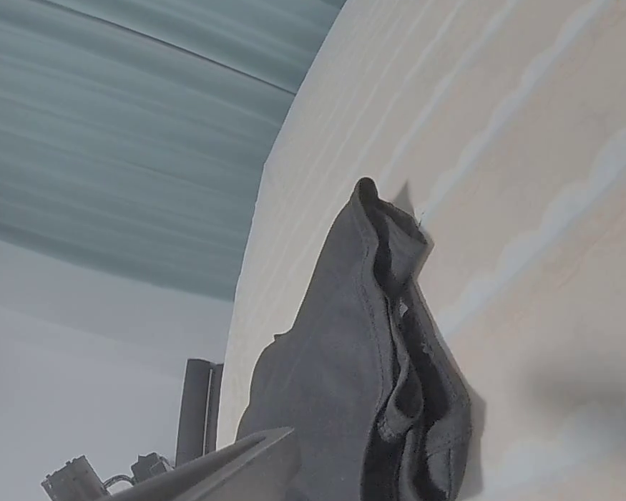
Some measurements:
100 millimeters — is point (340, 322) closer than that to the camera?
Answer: nope
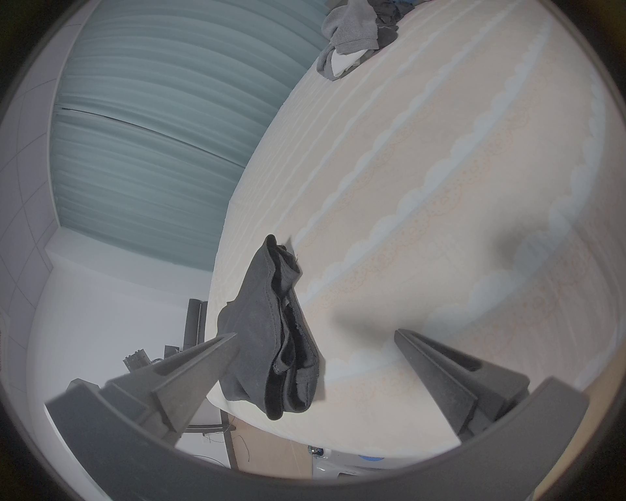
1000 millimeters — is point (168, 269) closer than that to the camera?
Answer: nope
